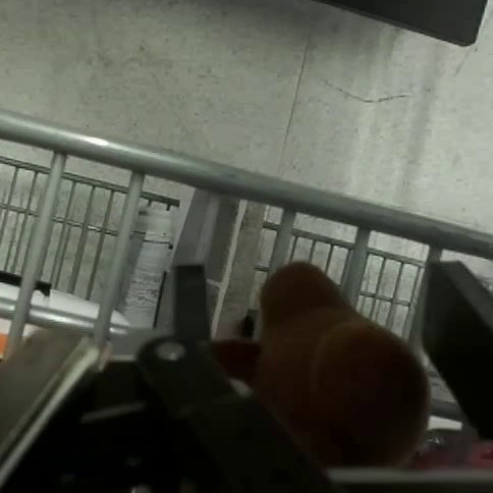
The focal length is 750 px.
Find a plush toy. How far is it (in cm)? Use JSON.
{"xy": [333, 373], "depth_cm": 15.2}
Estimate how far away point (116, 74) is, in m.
0.916
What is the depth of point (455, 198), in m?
0.959
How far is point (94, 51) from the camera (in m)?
0.914
